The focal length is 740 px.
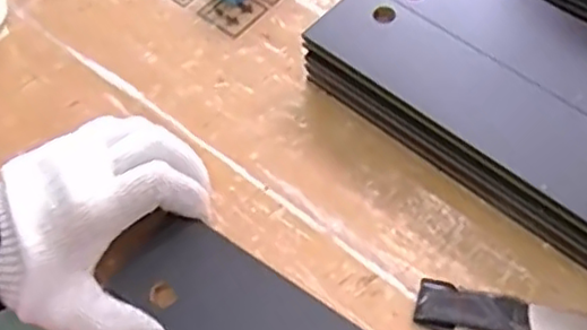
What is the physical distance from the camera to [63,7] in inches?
20.54

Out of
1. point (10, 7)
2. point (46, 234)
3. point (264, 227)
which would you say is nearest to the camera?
point (46, 234)

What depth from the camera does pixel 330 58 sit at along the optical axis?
0.473 m

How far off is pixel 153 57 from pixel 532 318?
0.292 m

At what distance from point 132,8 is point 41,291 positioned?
227mm

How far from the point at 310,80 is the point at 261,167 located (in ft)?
0.233

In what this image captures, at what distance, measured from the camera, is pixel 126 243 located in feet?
1.375

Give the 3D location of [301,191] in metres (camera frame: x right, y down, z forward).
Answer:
(0.005, 0.016, 0.446)

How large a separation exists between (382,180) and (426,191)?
0.090ft

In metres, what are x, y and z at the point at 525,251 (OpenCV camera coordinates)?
(0.132, 0.049, 0.419)

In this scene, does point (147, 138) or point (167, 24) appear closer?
point (147, 138)

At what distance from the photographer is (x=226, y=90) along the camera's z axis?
19.25 inches

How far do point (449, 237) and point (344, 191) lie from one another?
69 mm

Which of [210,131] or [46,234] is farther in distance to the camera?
[210,131]

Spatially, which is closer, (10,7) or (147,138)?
(147,138)

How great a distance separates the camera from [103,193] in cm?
39.2

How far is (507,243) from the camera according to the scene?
0.421 meters

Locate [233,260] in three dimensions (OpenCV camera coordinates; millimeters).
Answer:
(-36, 58, 447)

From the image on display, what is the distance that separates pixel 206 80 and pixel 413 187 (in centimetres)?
15.4

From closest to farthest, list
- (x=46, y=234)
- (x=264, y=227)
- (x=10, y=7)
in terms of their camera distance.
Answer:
(x=46, y=234), (x=264, y=227), (x=10, y=7)

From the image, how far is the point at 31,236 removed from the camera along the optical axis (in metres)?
0.386

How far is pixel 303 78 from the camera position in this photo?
48.9cm

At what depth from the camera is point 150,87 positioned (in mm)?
490
